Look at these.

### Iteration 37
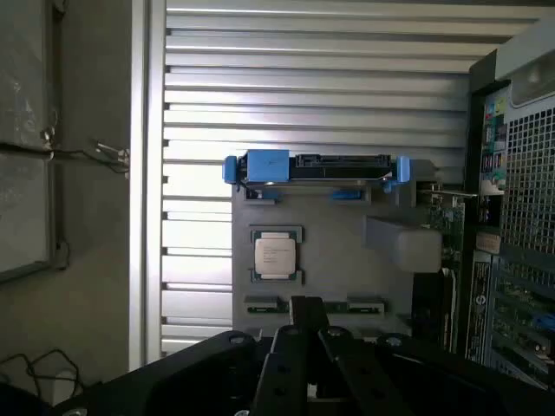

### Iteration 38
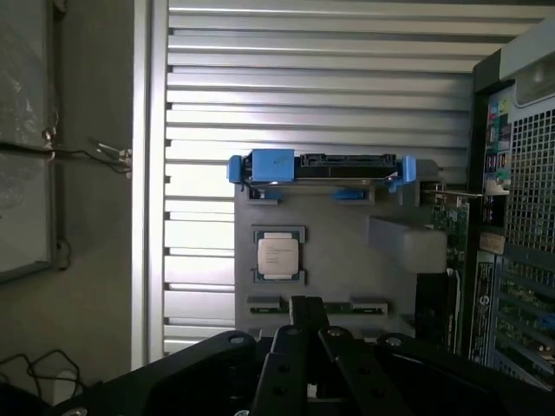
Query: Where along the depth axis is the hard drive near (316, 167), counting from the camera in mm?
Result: 216 millimeters or so.
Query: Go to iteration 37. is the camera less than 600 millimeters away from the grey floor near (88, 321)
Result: No
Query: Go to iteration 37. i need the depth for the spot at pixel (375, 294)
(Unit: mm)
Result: 368 millimeters from the camera.
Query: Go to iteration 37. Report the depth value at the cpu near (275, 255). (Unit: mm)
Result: It's roughly 356 millimeters from the lens.
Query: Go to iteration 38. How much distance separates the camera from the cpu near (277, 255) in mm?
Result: Estimated at 355 millimeters.
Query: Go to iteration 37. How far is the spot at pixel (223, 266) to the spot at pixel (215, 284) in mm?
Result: ~23 millimeters
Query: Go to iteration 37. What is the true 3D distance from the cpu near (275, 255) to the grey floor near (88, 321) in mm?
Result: It comes to 1174 millimeters.
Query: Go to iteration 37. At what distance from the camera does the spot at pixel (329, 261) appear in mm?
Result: It's 368 millimeters away.
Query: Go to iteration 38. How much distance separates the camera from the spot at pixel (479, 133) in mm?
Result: Looks like 344 millimeters.
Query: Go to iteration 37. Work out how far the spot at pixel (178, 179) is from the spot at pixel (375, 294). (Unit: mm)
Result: Close to 249 millimeters.
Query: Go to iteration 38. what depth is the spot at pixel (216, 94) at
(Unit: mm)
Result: I'd say 369 millimeters.
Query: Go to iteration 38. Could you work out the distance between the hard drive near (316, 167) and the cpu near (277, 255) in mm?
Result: Around 158 millimeters.
